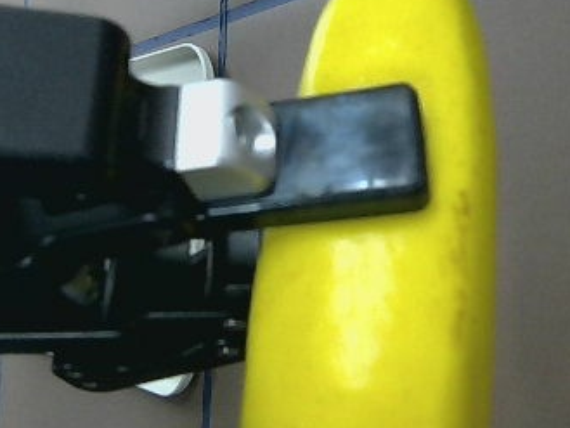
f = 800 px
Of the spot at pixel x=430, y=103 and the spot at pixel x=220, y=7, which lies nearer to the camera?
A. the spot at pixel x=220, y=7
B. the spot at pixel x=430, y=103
B.
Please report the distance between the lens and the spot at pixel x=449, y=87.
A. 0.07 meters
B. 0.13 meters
B.
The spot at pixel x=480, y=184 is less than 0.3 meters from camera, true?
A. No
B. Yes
B.
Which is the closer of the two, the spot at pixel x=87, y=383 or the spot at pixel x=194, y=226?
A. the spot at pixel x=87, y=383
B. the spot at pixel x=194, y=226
B.
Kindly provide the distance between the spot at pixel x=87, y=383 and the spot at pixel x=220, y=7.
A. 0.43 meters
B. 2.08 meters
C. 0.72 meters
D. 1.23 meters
A.
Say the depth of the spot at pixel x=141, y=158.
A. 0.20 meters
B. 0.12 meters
B.
